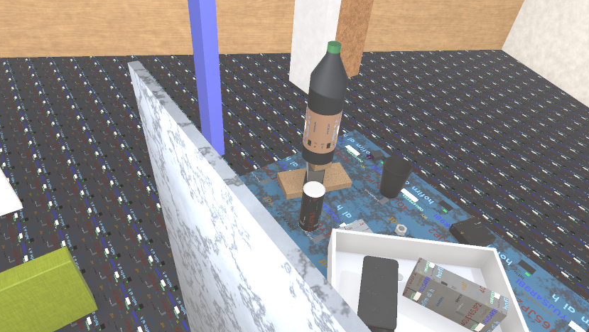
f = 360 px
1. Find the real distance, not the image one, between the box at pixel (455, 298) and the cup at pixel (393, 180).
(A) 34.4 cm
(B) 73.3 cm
A
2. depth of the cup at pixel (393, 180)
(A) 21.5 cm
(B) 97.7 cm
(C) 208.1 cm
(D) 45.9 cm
B
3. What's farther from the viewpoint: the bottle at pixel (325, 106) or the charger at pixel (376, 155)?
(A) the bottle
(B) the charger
B
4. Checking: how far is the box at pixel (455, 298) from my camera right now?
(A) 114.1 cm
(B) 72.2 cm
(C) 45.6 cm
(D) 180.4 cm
B
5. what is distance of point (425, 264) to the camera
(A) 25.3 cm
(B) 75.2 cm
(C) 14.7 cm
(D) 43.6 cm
B
